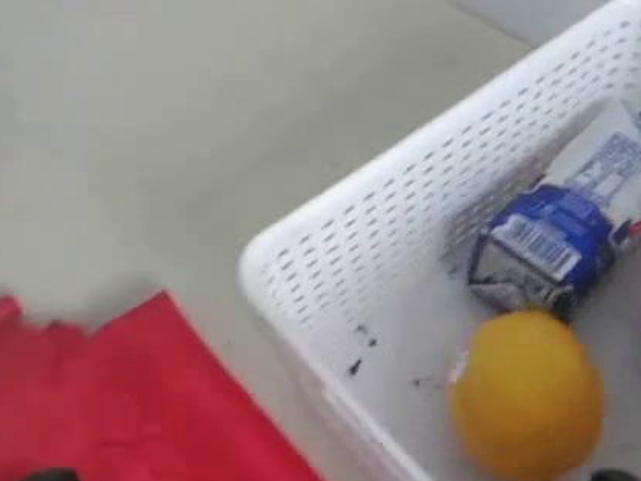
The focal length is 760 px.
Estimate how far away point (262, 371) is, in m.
0.325
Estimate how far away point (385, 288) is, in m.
0.327
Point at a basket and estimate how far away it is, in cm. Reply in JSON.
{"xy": [349, 251], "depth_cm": 28.6}
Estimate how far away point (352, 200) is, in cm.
26.5
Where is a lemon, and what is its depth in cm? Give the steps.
Location: (528, 398)
Edge pixels: (489, 319), (561, 476)
Span in the image = √((561 − 489)² + (476 − 319)²) = 173 px
Physical span ≈ 6.3 cm
Distance = focal length × physical span / span in the image = 760 × 6.3 / 173 = 27.7 cm
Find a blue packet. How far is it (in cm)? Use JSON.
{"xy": [580, 208], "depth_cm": 29.3}
